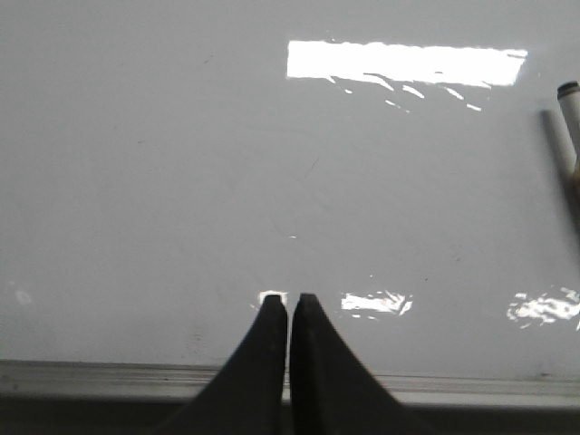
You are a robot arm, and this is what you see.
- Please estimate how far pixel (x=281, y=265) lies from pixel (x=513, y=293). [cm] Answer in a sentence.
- It comes to 15 cm.
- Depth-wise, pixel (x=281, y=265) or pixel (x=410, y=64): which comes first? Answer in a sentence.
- The closer one is pixel (x=281, y=265).
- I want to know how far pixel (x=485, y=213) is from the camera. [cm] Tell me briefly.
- Depth: 30 cm.
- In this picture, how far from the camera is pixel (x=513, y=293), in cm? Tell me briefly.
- About 29 cm from the camera.
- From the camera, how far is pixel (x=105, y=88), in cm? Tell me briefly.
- 29 cm or so.
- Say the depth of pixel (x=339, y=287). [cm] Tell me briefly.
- Maybe 27 cm.
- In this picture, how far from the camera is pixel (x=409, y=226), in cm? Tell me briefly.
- Roughly 29 cm.
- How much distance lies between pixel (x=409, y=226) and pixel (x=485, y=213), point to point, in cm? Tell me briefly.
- About 5 cm apart.
